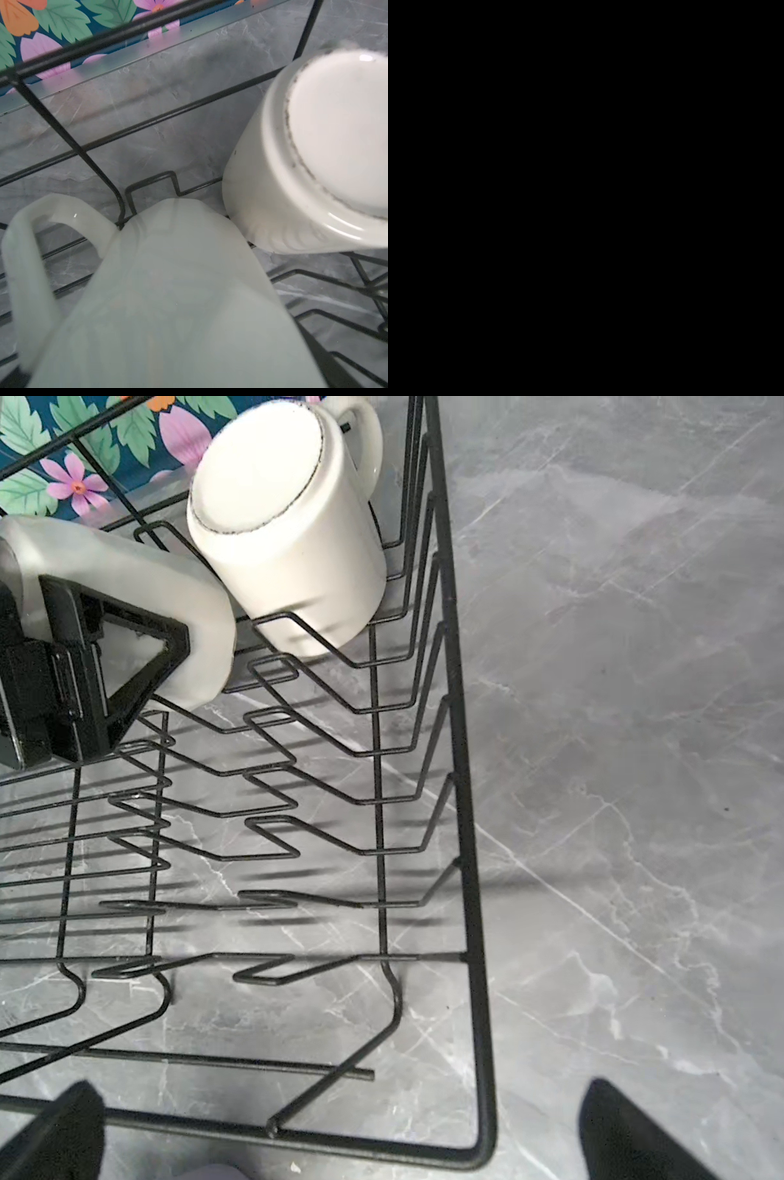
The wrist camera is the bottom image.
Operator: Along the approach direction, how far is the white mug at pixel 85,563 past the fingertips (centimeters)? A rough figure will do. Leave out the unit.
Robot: 17
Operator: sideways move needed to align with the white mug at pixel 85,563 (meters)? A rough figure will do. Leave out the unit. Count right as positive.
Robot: -0.10
